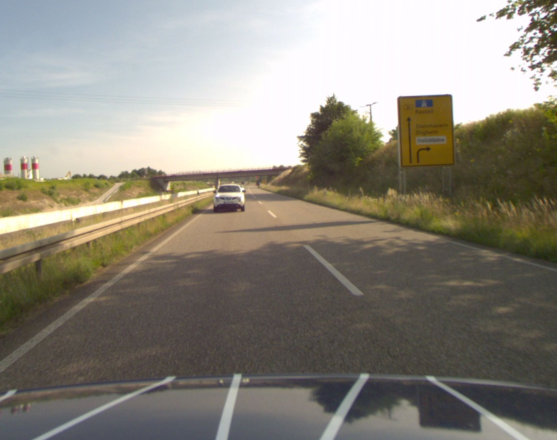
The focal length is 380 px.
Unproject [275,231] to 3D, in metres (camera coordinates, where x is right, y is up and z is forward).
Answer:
(-0.18, -0.37, 13.09)

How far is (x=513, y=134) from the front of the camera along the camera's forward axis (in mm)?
19760

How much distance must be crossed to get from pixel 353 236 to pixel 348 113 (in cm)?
3942

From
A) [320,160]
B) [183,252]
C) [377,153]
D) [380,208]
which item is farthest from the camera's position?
[320,160]

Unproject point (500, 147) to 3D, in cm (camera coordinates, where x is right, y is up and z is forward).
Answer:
(1067, 358, 1944)

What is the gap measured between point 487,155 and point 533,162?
3708 mm

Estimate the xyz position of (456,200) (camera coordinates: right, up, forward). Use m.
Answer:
(7.17, 0.84, 16.37)

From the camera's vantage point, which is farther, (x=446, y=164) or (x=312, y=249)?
(x=446, y=164)

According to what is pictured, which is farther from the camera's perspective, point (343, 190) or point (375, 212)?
point (343, 190)

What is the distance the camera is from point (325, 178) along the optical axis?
47294 mm

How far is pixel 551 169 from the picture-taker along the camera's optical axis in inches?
564

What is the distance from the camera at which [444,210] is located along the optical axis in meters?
14.2

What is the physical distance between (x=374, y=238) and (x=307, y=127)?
154 ft

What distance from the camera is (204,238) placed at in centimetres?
1157

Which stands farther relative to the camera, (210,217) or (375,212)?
(210,217)

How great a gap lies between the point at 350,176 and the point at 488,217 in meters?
27.0

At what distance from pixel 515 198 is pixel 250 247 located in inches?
394

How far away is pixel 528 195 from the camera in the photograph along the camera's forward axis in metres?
13.7

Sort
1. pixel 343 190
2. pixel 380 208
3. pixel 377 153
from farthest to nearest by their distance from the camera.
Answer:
pixel 377 153 > pixel 343 190 > pixel 380 208

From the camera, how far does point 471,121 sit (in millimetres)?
23986

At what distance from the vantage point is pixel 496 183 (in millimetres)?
15785

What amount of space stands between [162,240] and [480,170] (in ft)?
47.2

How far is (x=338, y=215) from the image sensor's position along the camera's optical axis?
1871 cm
